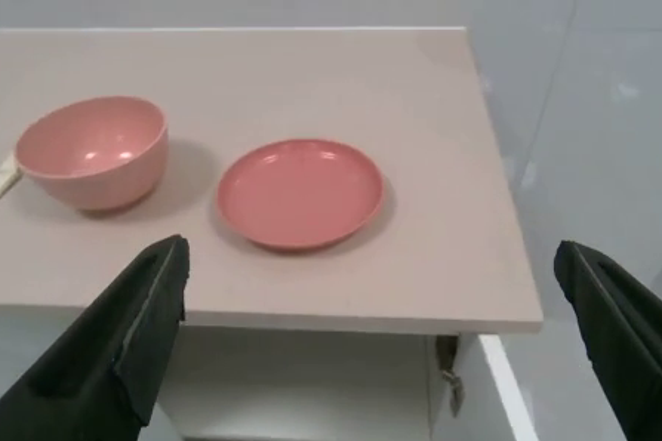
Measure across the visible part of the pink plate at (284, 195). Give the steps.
Actual span ≈ 17.2 cm
Endpoints: (216, 195), (384, 195)
Span in pixels = 384 - 216 = 168 px
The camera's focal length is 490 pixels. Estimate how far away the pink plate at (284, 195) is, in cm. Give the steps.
Depth = focal length × actual span / span in pixels = 490 × 17.2 / 168 = 50.2 cm
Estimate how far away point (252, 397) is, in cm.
76.9
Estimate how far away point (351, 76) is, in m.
0.711
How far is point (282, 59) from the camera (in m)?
0.747
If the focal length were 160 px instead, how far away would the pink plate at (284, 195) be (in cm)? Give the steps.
Depth = focal length × actual span / span in pixels = 160 × 17.2 / 168 = 16.4 cm
